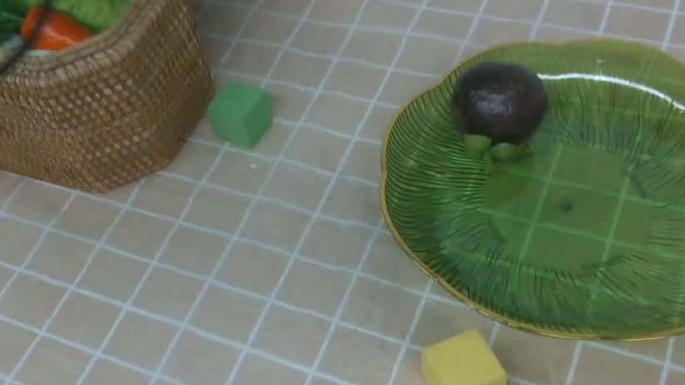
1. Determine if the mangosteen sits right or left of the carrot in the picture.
Right.
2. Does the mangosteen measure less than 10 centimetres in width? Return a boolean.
True
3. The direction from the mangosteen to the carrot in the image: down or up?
Up.
